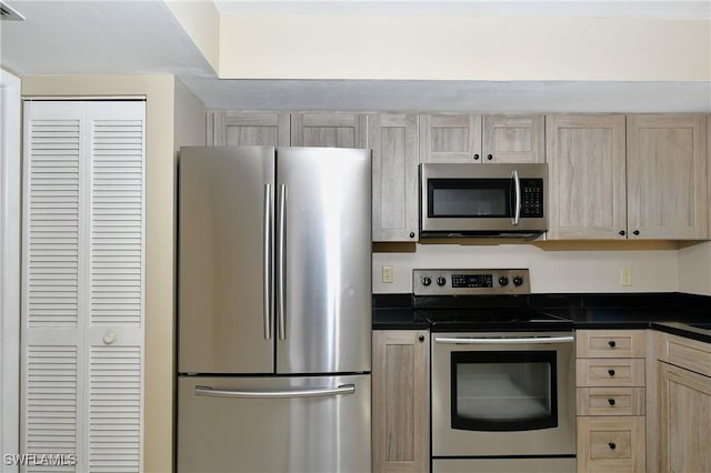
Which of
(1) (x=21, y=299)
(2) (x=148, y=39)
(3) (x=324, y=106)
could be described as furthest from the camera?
(3) (x=324, y=106)

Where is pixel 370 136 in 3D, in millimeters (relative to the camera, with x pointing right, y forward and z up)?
(85, 3021, 569)

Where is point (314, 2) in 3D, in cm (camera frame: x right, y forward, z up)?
(-18, 238, 104)

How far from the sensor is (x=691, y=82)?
8.31 ft

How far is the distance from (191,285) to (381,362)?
1036 mm

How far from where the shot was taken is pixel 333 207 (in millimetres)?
2479

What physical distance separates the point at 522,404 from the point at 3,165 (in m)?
2.72

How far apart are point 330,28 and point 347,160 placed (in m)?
0.62

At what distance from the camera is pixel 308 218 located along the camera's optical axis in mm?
2469

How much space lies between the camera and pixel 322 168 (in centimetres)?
248

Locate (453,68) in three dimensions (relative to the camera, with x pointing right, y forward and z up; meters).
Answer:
(0.46, 2.49, 0.78)

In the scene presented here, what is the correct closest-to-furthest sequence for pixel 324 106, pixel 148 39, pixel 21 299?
pixel 148 39 < pixel 21 299 < pixel 324 106

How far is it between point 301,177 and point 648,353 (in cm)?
203

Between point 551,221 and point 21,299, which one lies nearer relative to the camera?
point 21,299

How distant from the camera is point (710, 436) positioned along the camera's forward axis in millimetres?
2439

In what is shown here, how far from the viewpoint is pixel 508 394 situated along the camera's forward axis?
2.79 m

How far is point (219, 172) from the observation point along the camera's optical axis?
8.11ft

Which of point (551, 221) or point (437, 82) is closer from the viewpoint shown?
point (437, 82)

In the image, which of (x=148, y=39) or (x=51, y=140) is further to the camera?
(x=51, y=140)

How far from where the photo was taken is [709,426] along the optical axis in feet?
8.00

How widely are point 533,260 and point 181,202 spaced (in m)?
2.15

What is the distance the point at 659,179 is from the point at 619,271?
0.65 m

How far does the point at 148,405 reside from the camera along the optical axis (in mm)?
2432
